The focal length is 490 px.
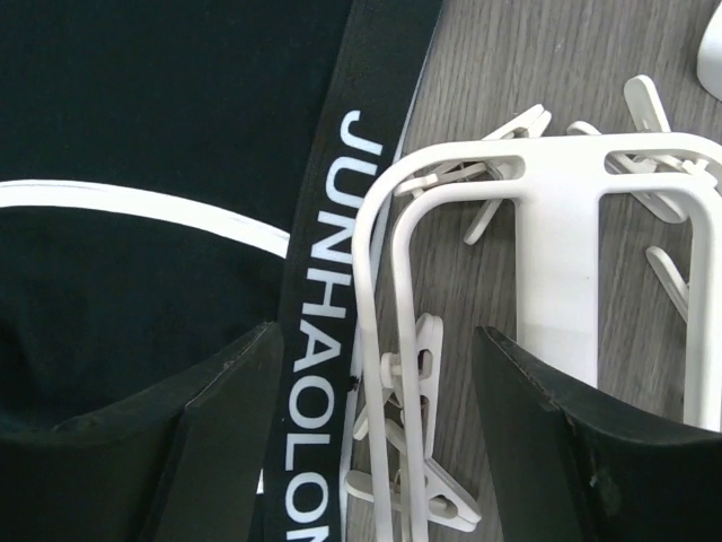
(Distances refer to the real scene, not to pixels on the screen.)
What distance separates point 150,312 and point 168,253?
0.023m

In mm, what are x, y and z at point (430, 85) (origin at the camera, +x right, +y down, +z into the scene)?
(26, -68, 179)

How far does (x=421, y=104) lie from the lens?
0.591 ft

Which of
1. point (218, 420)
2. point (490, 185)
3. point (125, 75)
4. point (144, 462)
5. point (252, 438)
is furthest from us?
point (125, 75)

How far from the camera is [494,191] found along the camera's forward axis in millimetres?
151

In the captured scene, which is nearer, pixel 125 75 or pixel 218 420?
pixel 218 420

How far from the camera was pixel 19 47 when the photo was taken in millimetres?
174

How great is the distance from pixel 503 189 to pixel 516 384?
2.87 inches

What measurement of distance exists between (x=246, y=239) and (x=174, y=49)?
0.233ft

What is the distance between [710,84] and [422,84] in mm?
105

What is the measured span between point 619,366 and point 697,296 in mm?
42

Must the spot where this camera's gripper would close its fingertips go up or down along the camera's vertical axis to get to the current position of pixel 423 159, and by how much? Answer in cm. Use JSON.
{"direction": "up", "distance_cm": 5.4}

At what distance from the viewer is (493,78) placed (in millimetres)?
179

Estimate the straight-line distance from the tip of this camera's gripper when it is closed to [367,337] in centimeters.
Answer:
0.9

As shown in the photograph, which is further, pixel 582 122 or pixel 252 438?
pixel 582 122

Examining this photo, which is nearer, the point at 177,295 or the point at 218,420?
the point at 218,420

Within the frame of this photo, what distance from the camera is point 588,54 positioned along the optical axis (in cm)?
17.7

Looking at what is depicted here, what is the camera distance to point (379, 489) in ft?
0.541

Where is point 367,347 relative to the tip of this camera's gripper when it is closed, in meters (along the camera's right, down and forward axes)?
(-0.002, 0.005, 0.009)

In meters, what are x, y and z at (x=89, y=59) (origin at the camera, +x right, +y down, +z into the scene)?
(-0.095, -0.074, 0.175)

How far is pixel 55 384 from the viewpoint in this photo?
0.183 meters

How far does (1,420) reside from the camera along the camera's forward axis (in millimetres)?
179

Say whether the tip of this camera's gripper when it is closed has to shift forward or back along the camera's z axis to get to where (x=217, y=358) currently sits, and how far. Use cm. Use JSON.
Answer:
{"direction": "back", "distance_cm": 3.4}

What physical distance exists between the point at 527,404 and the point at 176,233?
0.455ft

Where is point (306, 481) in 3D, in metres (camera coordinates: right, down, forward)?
(-0.021, 0.082, 0.189)

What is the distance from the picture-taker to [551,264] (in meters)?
0.155

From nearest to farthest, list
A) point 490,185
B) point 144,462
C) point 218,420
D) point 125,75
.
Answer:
point 144,462 → point 218,420 → point 490,185 → point 125,75
